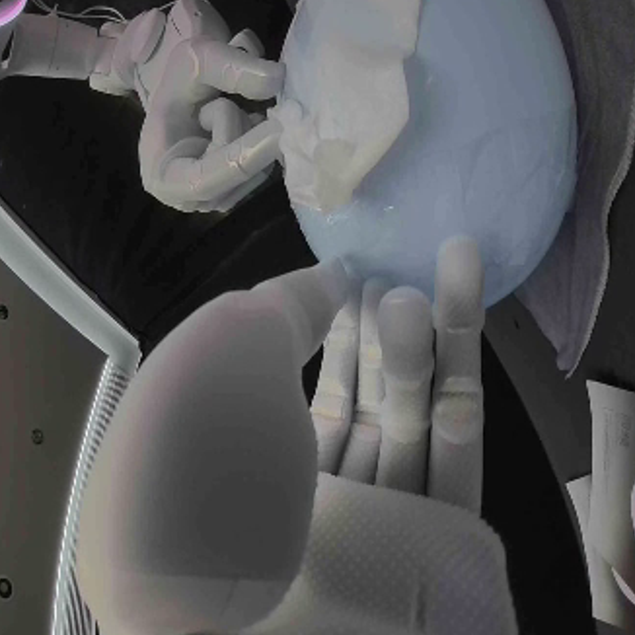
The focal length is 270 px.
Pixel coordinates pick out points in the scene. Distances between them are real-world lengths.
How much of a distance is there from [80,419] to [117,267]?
64.0 cm

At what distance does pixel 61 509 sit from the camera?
647mm

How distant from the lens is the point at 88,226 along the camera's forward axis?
36.35 inches

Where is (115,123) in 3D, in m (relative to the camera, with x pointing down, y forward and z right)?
(-0.639, 0.742, -0.754)

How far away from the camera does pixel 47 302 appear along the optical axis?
2.811 feet

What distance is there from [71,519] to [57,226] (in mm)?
1125

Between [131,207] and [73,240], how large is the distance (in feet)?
1.301

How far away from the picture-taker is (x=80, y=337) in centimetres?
99.2

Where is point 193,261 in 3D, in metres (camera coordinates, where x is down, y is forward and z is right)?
(-0.222, 1.165, -0.584)

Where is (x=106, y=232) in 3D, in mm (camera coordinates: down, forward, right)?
(-348, 968, -976)

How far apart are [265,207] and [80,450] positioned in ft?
4.133

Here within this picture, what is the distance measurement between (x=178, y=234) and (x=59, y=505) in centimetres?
113.3

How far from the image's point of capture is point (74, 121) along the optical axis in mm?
671

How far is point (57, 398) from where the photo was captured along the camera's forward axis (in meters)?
0.795

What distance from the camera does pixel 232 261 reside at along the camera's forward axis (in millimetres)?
1176

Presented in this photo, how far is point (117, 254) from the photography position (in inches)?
40.95

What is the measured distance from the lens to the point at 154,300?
1.231 m

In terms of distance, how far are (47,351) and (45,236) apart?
0.495 m
